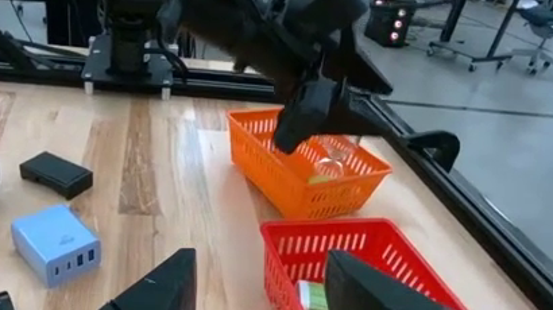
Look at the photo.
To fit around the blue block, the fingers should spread 2.0 inches.
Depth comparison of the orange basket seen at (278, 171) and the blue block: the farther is the orange basket.
